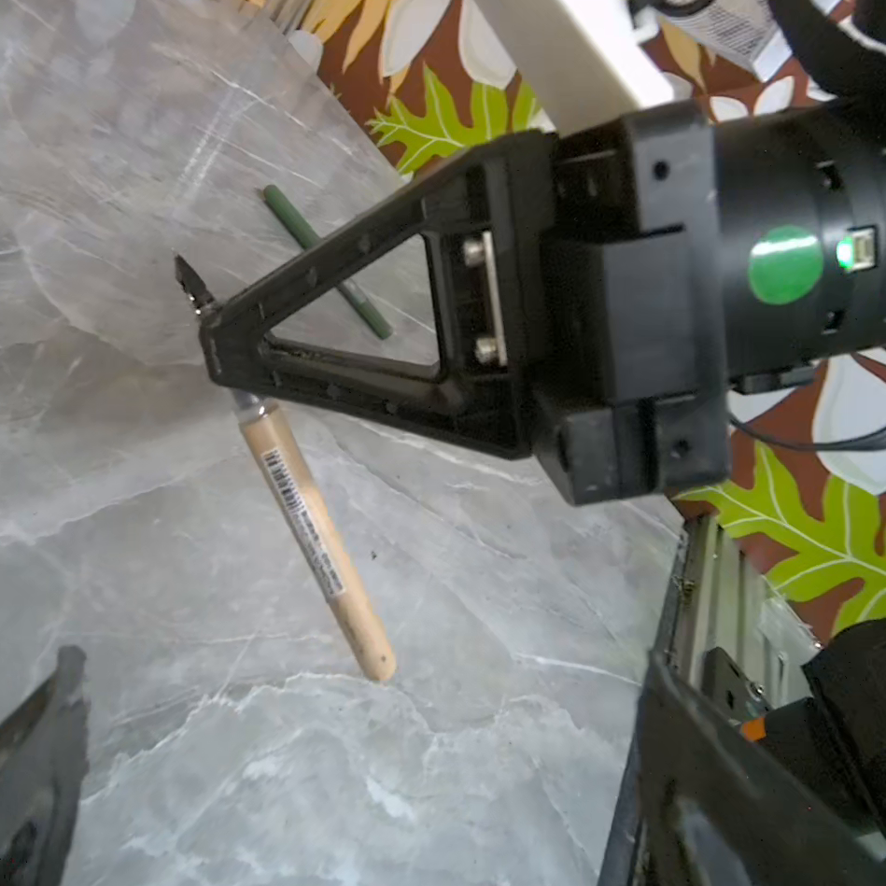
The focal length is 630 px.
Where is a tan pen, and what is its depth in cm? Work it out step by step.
Position in the image: (268, 435)
Edge pixels: (249, 392), (382, 681)
Size in the image = √((382 − 249)² + (681 − 392)²) = 318 px
Real size ≈ 8.4 cm
Depth = focal length × real size ÷ size in the image = 630 × 8.4 ÷ 318 = 16.6 cm
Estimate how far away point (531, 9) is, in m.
0.132
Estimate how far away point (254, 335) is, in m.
0.151
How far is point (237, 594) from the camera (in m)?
0.258
